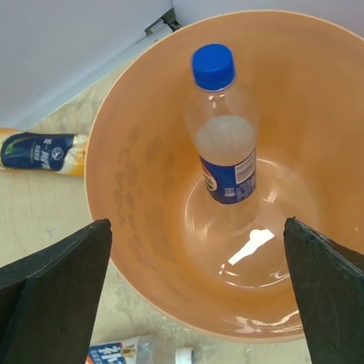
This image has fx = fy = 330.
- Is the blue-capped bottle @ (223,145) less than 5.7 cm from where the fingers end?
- No.
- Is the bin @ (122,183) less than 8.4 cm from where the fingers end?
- No.
